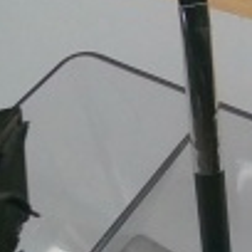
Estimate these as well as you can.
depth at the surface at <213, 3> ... 35.3 cm.
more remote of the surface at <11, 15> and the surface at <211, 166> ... The surface at <11, 15>.
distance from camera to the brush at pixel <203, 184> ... 12.7 cm.
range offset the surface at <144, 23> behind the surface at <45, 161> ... 16.4 cm.
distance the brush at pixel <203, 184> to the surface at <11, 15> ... 25.5 cm.
